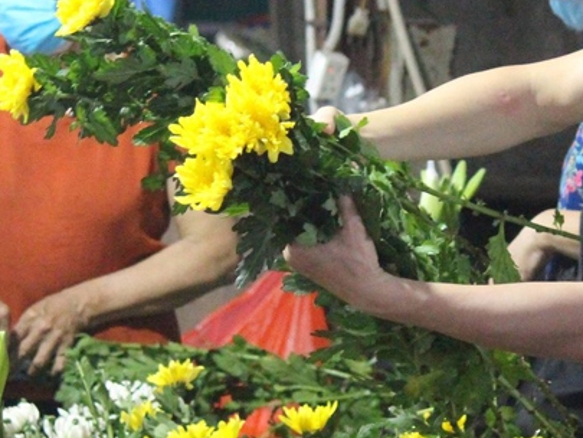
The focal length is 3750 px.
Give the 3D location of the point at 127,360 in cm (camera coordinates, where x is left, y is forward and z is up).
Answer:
(23, 520, -20)

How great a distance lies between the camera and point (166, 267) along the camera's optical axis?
6.06 metres

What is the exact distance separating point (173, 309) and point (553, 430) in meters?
2.16

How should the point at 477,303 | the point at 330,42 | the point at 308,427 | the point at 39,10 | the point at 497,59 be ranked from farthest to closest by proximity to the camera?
the point at 497,59 > the point at 330,42 > the point at 39,10 > the point at 308,427 > the point at 477,303

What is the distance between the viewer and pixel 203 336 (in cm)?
728

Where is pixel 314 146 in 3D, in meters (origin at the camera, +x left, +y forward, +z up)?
(-0.02, 3.70, 0.07)

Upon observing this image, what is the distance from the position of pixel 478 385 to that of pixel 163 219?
2307 mm

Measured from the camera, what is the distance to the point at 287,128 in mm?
3603

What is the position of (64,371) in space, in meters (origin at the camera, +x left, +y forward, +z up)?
(0.35, 5.83, -0.24)

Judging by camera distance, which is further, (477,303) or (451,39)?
(451,39)

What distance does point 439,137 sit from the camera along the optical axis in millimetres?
4530

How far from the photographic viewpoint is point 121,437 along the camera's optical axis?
15.4 ft

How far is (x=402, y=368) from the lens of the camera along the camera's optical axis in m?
4.28

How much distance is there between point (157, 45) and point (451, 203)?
0.71 meters

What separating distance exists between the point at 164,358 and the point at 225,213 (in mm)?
1517

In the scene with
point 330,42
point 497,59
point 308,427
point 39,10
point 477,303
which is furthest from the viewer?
point 497,59

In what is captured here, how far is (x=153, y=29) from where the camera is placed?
3891 millimetres

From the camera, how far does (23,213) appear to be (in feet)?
20.3

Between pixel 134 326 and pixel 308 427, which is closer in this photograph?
pixel 308 427

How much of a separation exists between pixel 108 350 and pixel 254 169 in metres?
1.77

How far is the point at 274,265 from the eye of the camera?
3782mm

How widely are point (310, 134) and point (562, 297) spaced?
1.00ft

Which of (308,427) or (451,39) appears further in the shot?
(451,39)
